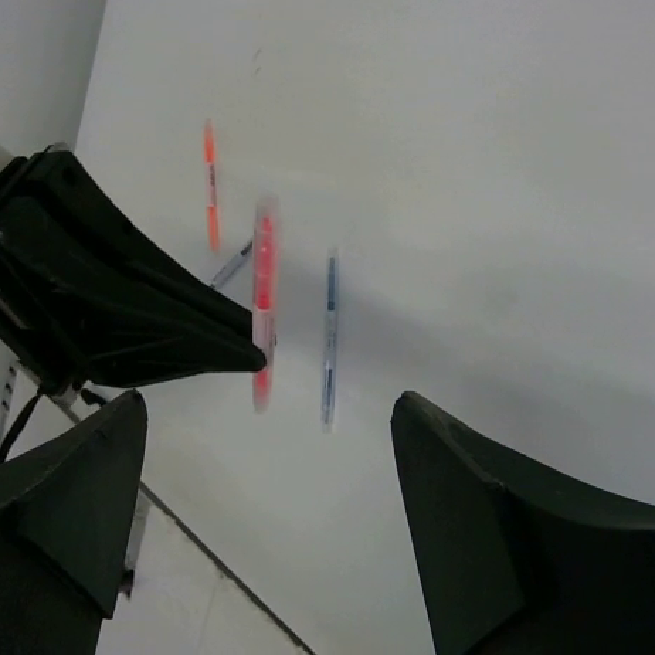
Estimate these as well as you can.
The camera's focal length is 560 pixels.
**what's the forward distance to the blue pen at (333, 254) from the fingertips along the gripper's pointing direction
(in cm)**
27.0 cm

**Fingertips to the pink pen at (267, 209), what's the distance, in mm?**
401 mm

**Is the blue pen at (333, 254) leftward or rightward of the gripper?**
right

